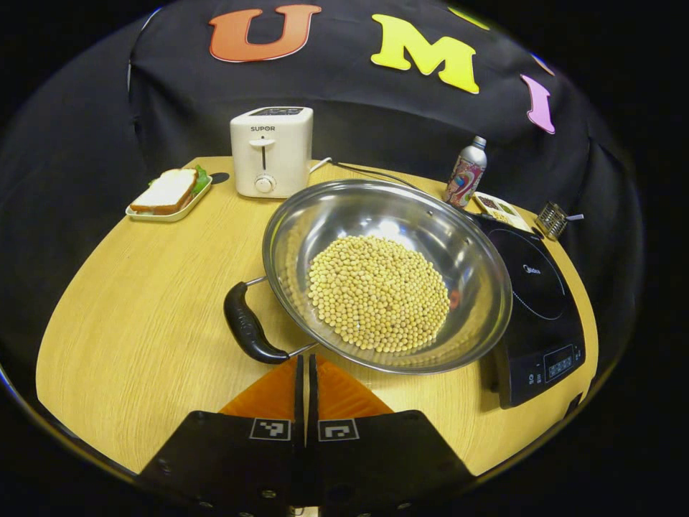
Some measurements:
Q: Which is the closer of the two, the pot seen at (386, 276) or the point at (452, 324)? Tell me briefly.
A: Pretty sure it's the point at (452, 324).
Q: I'd like to know which is nearer the camera: the white toaster or the point at (261, 279). Tell me briefly.
A: The point at (261, 279) is nearer.
Q: What's the range from the camera to the small tray? Tell me briefly.
A: It's about 11.0 inches away.
Q: How distant is the tabletop seen at (142, 345) from the point at (123, 300)? Tell me briefly.
A: Roughly 3.0 inches.
Q: Camera-to-point at (259, 270) range? Tell me briefly.
A: 9.7 inches or so.
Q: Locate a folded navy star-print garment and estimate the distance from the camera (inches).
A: I can't spot any folded navy star-print garment.
